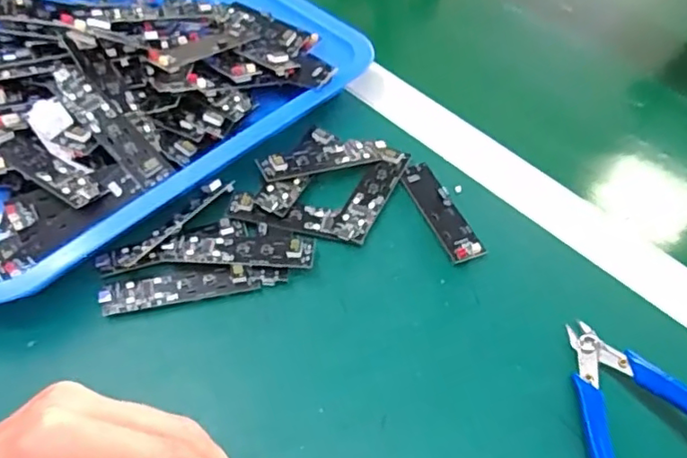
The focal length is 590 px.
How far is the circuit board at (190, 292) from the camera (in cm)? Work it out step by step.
Edges: (98, 305), (259, 275)
True span: about 9.9 cm
Span in the image = sqrt((259 - 98)^2 + (305 - 275)^2) = 164 px
Distance = focal length * true span / span in the image = 590 * 9.9 / 164 = 35.6 cm
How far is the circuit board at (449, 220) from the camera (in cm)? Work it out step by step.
Edges: (408, 164), (471, 261)
True span: about 7.9 cm
Span in the image = sqrt((471 - 408)^2 + (261 - 164)^2) = 116 px
Distance = focal length * true span / span in the image = 590 * 7.9 / 116 = 40.2 cm
